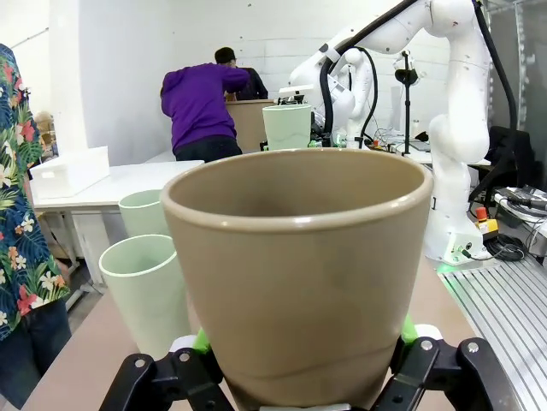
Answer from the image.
Please tell me the depth of the spot at (388,208) as seen from the camera. Use metres. Leave out the unit.
0.06
From the camera, how far is the spot at (46,81)? Use metres. Leave out the unit.
2.70
How much distance separates the camera from the spot at (497,25)? Use metres. Leave out the unit.
2.52
Find the distance between the spot at (61,229) and the camera. Use metres. Leave out the unit.
2.17
The spot at (367,345) closer than 0.2 meters to the lens? Yes or no?
Yes
Tell me if the spot at (500,36) is nearer to the camera than 1.2 meters. Yes or no?
No
So how far away from us is the spot at (209,60) in this picture? Use metres. Leave out the unit.
3.18
